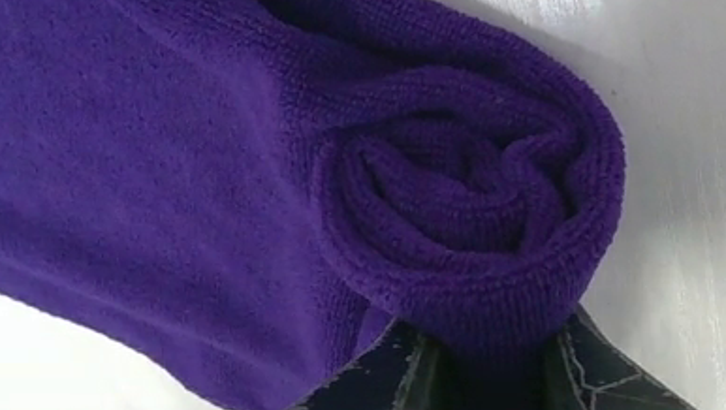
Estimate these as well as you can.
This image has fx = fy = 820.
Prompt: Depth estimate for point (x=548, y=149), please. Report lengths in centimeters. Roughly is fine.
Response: Approx. 13 cm.

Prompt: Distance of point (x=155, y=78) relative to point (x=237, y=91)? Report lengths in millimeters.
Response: Approx. 23 mm.

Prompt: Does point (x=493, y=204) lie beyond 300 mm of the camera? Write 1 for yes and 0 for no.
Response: 0

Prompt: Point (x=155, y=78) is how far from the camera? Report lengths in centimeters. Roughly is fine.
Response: Approx. 17 cm.

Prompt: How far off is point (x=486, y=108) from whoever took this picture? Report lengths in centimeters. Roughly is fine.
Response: Approx. 14 cm.

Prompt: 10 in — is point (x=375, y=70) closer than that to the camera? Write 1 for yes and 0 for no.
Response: 1

